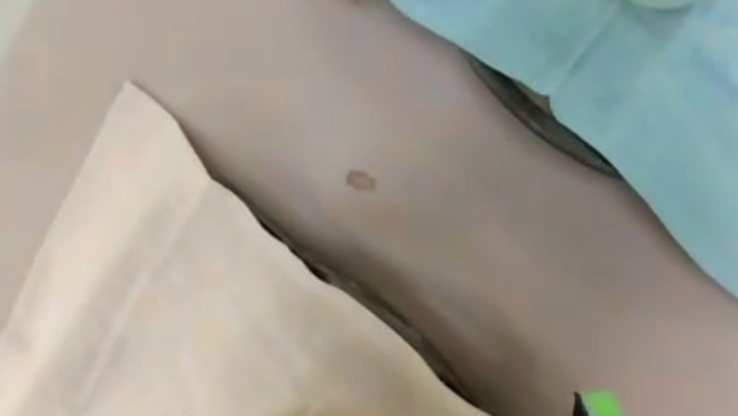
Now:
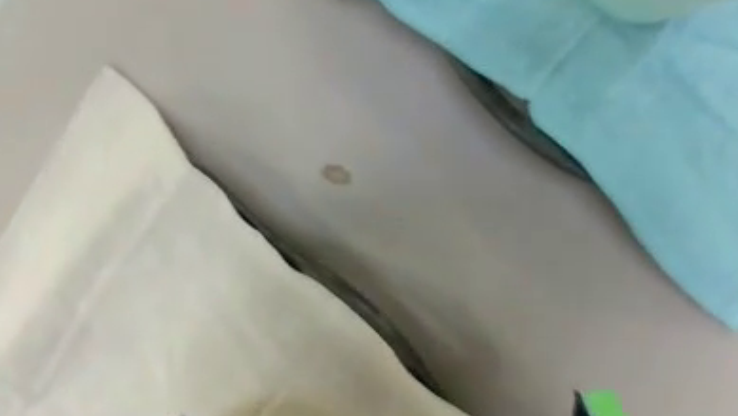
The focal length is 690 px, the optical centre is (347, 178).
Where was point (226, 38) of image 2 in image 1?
[243, 49]
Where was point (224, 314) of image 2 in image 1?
[255, 325]
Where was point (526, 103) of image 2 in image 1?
[547, 99]
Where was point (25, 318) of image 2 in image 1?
[62, 334]
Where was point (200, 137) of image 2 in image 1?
[221, 149]
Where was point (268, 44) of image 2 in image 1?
[285, 53]
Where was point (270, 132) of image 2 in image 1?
[291, 141]
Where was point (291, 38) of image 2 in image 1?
[307, 46]
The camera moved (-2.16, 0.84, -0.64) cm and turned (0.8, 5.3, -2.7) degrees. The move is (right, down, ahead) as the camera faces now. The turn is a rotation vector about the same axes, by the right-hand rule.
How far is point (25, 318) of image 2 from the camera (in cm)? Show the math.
Same point in image 1: (62, 334)
Lens distortion: too large to triangulate
Estimated depth ≈ 39.5 cm
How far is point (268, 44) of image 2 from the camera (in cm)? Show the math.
Same point in image 1: (285, 53)
Lens distortion: small
With the camera's turn undone = (285, 53) rotated by (-0.8, -5.3, 2.7) degrees = (226, 57)
Parallax in x = 226 - 268 = -42 px
Pixels from centre = 226 - 347 = -121 px
Depth = (focal length · move right - pixels from centre · move ahead) / parallax = (690 · (-2.16) - (-121) · (-0.64)) / (-42) = (-1490.4 - 77.44) / (-42) = -1567.84 / (-42) = 37.3 cm
